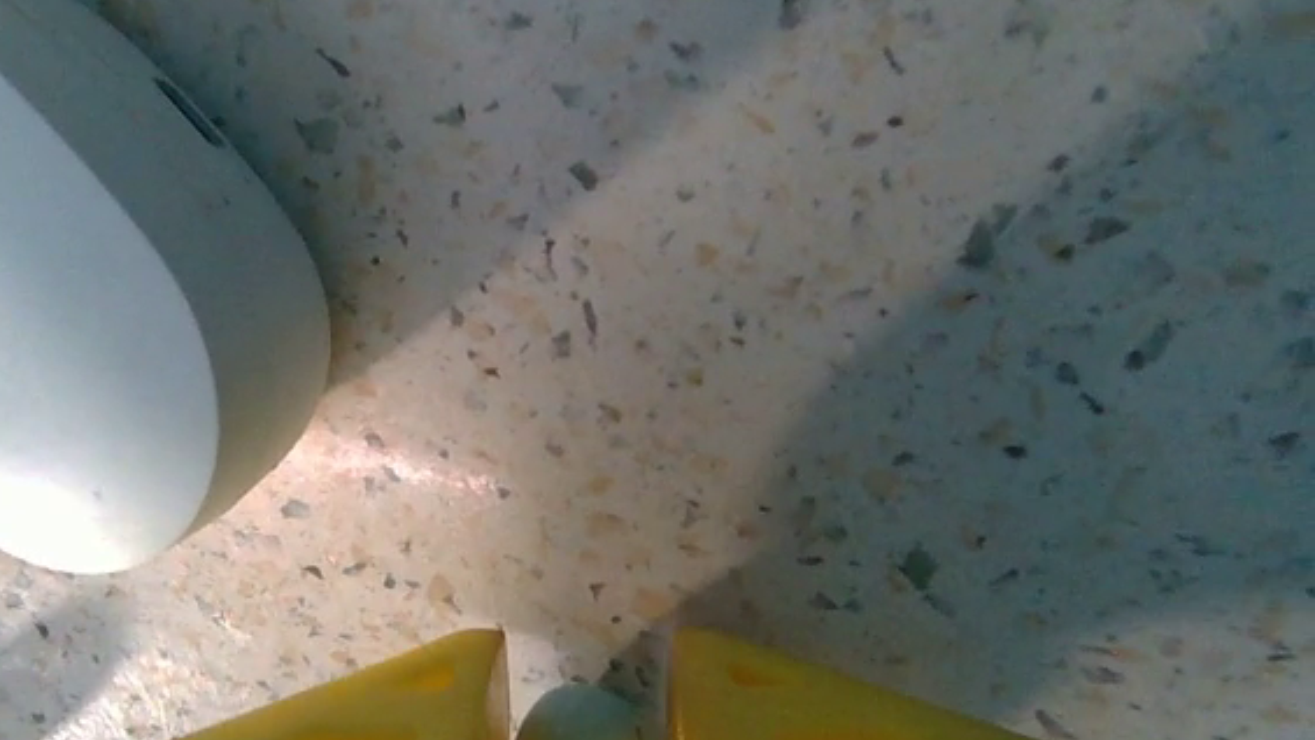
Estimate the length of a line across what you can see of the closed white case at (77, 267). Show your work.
Physical size: about 5.2 cm
Edge pixels: (77, 3), (77, 571)
Apparent size = 571 - 3 = 568 px
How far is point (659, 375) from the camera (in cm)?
8.8
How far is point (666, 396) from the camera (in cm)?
8.8
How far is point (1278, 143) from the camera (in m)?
0.068
